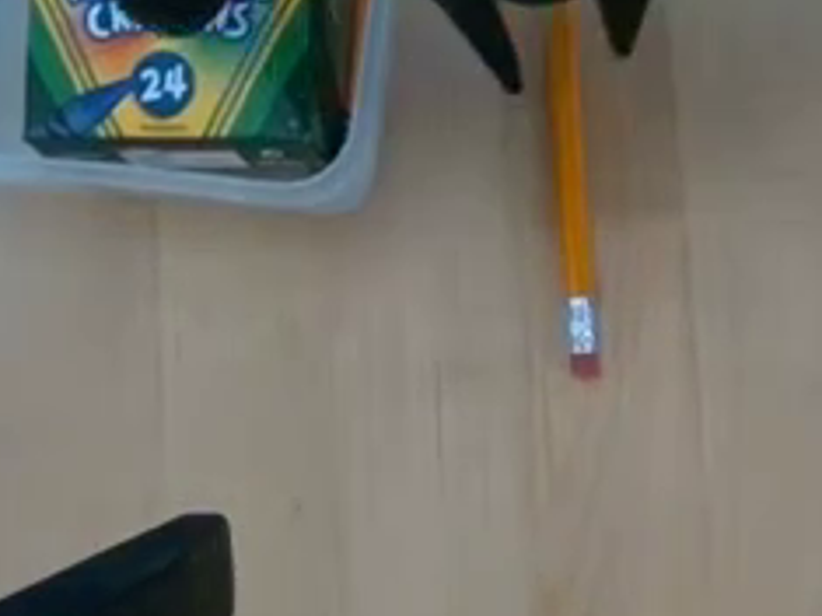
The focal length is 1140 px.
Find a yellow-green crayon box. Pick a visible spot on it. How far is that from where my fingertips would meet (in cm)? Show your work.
Where the fingertips would meet: pixel (638, 585), depth ~ 11.0 cm
Yellow-green crayon box: pixel (225, 96), depth ~ 27.0 cm
Forward = object depth - fingertip depth = 27.0 - 11.0 = 16.0 cm
Right of the fingertips ~ -8.4 cm
Down from the fingertips ~ -8.9 cm
Total distance = sqrt(forward**2 + right**2 + down**2) = sqrt(16.0**2 + (-8.4)**2 + (-8.9)**2) = 20.1 cm
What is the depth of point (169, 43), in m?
0.272
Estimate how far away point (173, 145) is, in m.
0.272
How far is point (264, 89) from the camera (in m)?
0.270
